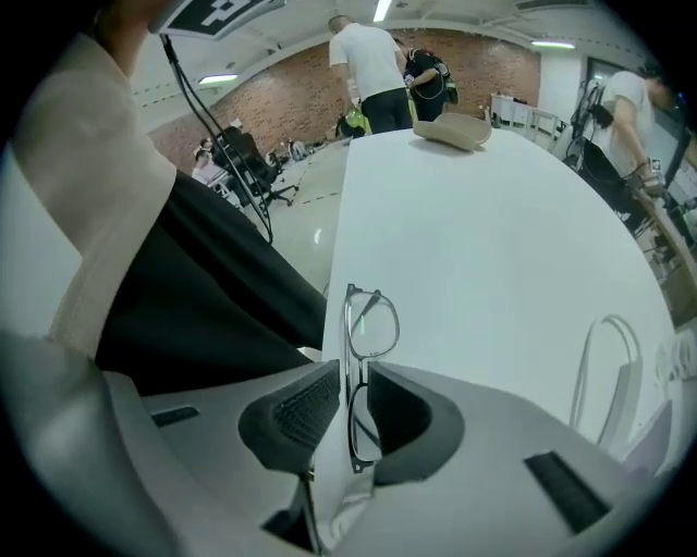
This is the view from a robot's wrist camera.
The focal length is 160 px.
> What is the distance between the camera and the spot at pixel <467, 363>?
105 mm
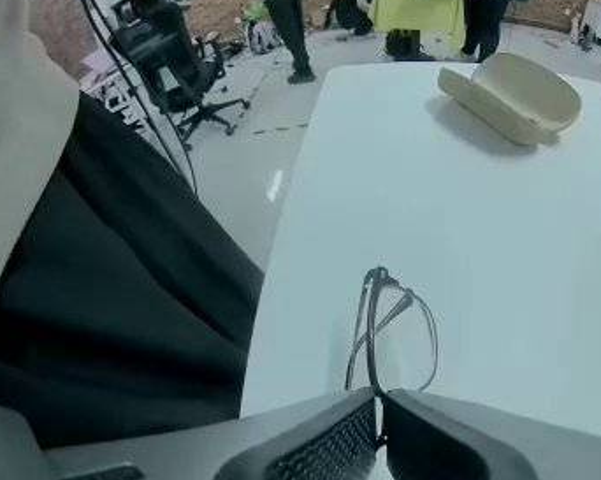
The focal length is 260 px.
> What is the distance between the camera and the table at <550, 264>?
152 mm
